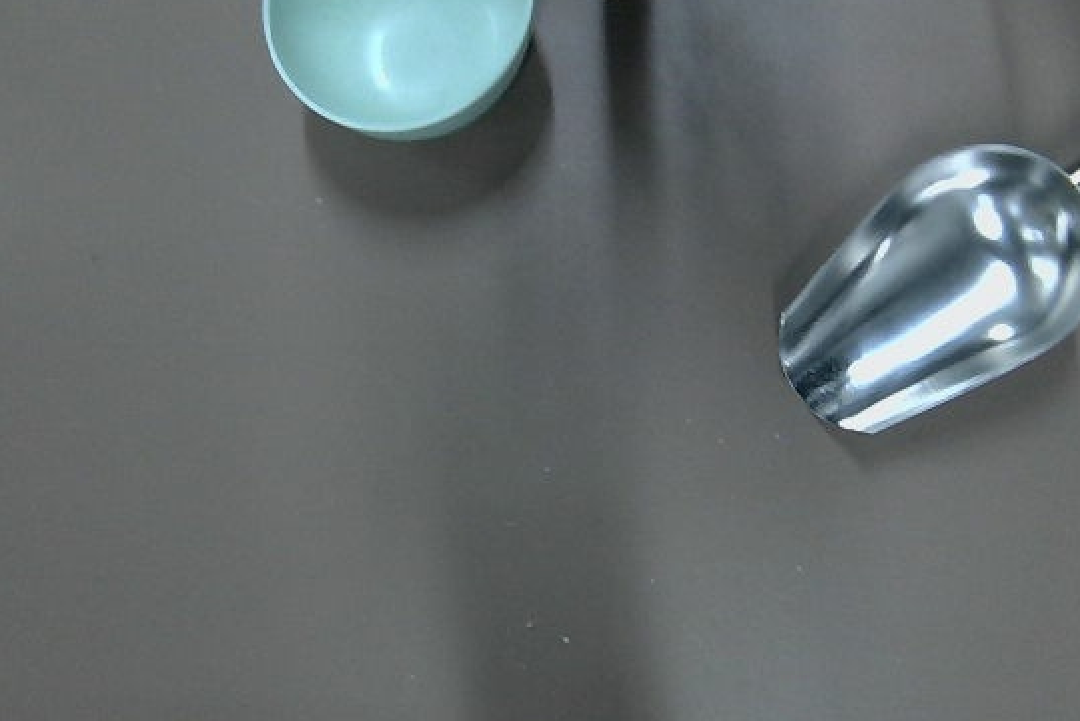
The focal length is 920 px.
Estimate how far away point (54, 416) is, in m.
0.50
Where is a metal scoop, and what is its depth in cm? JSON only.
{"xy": [971, 272], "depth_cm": 42.4}
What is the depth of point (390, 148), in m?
0.49
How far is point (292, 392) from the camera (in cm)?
48.6
